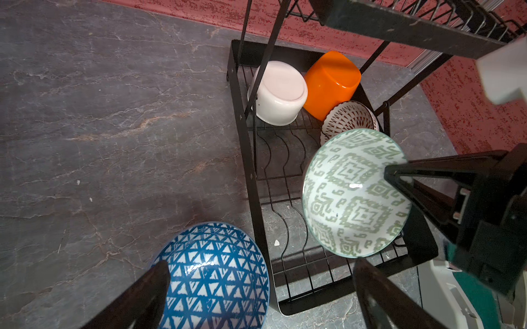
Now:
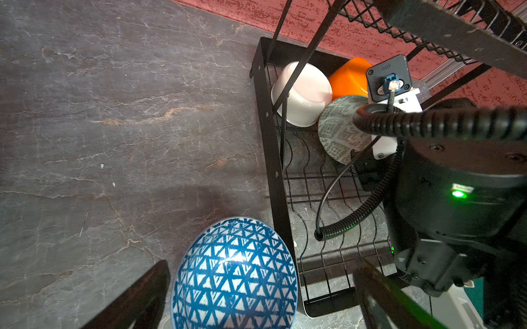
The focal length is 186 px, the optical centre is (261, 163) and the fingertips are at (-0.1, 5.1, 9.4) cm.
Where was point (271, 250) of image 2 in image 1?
[245, 252]
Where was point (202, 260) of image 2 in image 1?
[176, 268]
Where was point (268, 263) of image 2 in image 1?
[244, 264]
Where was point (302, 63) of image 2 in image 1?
[261, 64]
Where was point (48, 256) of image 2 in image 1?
[27, 275]
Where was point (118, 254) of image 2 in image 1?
[97, 267]
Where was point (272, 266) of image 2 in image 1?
[248, 268]
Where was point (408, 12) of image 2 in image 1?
[342, 13]
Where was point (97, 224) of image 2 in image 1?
[75, 240]
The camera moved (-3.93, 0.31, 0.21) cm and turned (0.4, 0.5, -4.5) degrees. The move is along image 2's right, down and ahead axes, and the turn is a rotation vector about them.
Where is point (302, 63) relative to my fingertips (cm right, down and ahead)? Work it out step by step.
Match in image 1: (261, 64)
Lens distortion: small
Corrected for the turn = (261, 64) rotated by (-0.4, -0.5, 4.5) degrees = (267, 66)
Parallax in x = 267 − 302 = -35 px
Pixels from centre = 267 − 261 = 6 px
Depth = (focal length × move right − pixels from centre × move ahead) / parallax = (186 × (-3.93) − 6 × 0.21) / (-35) = (-730.98 − 1.26) / (-35) = -732.24 / (-35) = 20.9 cm
Right of the camera ≈ 4.6 cm
Down from the camera ≈ -10.5 cm
From the fingertips = (right, down, depth) − fingertips = (4.6, -10.5, 20.9) − (-0.1, 5.1, 9.4) = (4.7, -15.6, 11.5) cm
If I closed now, would that point be between the fingertips? no
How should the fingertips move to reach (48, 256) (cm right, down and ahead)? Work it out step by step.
Match in image 1: (27, 275)
Lens distortion: small
Corrected for the turn = (27, 275) rotated by (-0.4, -0.5, 4.5) degrees = (14, 259)
Parallax in x = 14 − 48 = -34 px
Pixels from centre = 14 − 261 = -247 px
Depth = (focal length × move right − pixels from centre × move ahead) / parallax = (186 × (-3.93) − (-247) × 0.21) / (-34) = (-730.98 − (-51.87)) / (-34) = -679.11 / (-34) = 20.0 cm
Right of the camera ≈ -23.0 cm
Down from the camera ≈ 9.4 cm
From the fingertips = (right, down, depth) − fingertips = (-23.0, 9.4, 20.0) − (-0.1, 5.1, 9.4) = (-22.9, 4.3, 10.6) cm
If I closed now, would that point be between the fingertips? no
